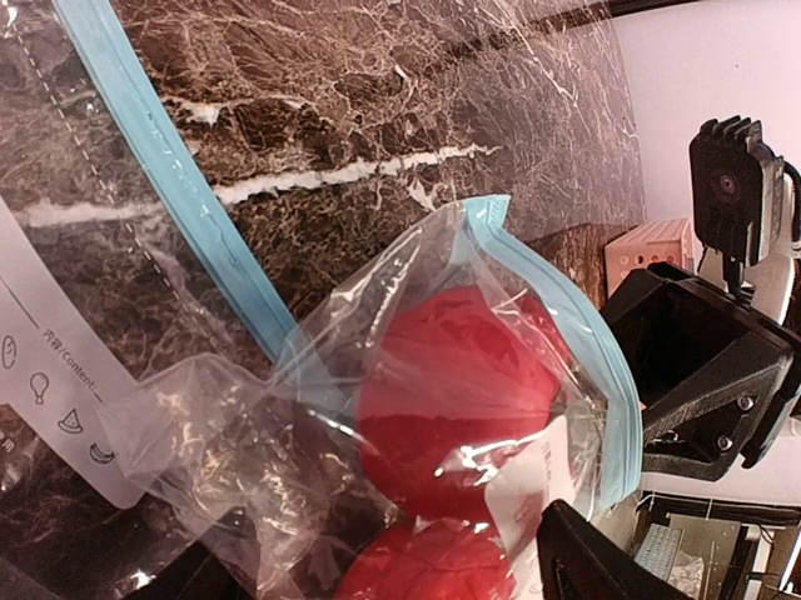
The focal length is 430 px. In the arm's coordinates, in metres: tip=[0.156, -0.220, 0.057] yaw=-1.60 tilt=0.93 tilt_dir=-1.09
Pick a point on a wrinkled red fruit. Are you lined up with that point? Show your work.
Wrinkled red fruit: at (457, 390)
Going straight down, the gripper lands at: (400, 528)
Offset right in the image ≈ 0.007 m
Offset up in the image ≈ 0.035 m
Image right, in the arm's axes = (cos(yaw), sin(yaw)) = (cos(-1.60), sin(-1.60)) = (-0.029, -1.000)
Image up, in the arm's axes = (-sin(yaw), cos(yaw)) = (1.000, -0.029)
Move = offset right · image right + offset up · image up = 0.007 · (-0.029, -1.000) + 0.035 · (1.000, -0.029) = (0.035, -0.008) m
New position = tip + move = (0.156, -0.220) + (0.035, -0.008) = (0.191, -0.228) m
Distance to move = √(0.035² + (-0.008)²) = 0.036 m
Lined up (within 0.02 m)? 0.036 ≥ 0.02, so no
